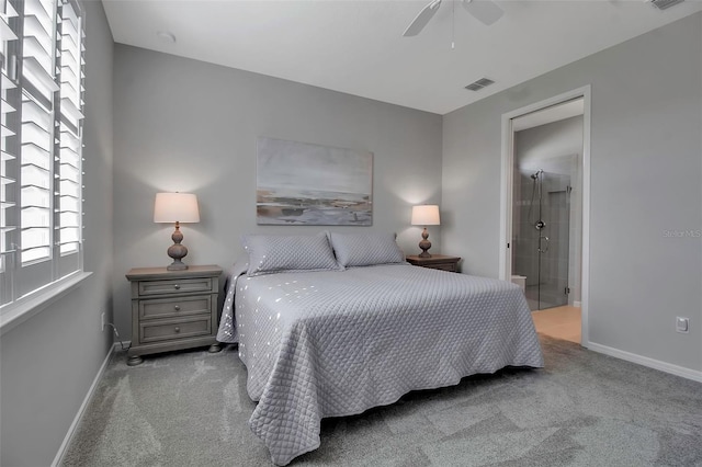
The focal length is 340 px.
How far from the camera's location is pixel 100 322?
2340mm

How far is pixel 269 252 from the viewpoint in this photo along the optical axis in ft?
9.32

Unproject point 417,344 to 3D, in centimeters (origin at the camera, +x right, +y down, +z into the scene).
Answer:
(39, 65, 195)

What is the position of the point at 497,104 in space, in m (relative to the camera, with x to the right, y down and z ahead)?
(1.66, -1.46, 3.80)

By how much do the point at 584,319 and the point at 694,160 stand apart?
149cm

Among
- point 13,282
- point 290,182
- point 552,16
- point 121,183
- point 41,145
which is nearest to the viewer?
point 13,282

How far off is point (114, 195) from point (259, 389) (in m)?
2.17

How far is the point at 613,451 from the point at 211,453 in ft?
6.20

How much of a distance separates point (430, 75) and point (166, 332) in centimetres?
337

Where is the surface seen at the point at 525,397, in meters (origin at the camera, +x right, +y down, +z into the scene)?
(1.09, 1.02, 2.08)

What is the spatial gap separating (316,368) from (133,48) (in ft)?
10.2

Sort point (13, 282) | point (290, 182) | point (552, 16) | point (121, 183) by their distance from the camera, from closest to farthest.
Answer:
point (13, 282) < point (552, 16) < point (121, 183) < point (290, 182)

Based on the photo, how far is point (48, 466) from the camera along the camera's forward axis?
136 cm

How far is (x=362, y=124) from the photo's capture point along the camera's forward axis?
3.97m

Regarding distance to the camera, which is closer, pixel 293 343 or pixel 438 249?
pixel 293 343

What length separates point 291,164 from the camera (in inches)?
139

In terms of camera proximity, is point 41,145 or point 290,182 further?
point 290,182

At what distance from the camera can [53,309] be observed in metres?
1.43

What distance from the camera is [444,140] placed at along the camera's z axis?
4.53 metres

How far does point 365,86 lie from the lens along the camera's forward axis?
3.64 m

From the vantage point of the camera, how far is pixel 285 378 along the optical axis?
5.10 feet

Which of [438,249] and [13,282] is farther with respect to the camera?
[438,249]

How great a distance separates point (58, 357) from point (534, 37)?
12.1 ft
